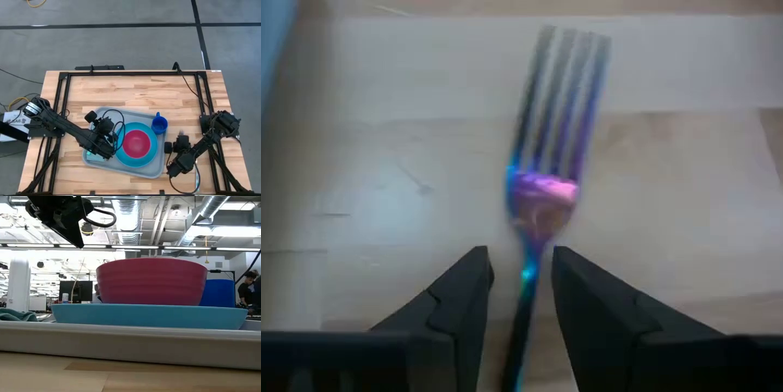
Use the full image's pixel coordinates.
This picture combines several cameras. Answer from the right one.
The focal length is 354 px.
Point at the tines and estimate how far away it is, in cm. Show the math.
Pixel: (564, 66)
Opposite edges: (523, 95), (594, 110)
Apparent span = sqrt((594 - 523)^2 + (110 - 95)^2) = 73 px
Physical span ≈ 2.6 cm
Depth = focal length * physical span / apparent span = 354 * 2.6 / 73 = 12.6 cm
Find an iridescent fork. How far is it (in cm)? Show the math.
Pixel: (555, 120)
Opposite edges: (505, 202), (570, 216)
Apparent span = sqrt((570 - 505)^2 + (216 - 202)^2) = 66 px
Physical span ≈ 2.2 cm
Depth = focal length * physical span / apparent span = 354 * 2.2 / 66 = 11.8 cm
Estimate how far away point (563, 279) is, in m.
0.092
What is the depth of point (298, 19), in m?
0.128
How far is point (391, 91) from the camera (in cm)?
12.2
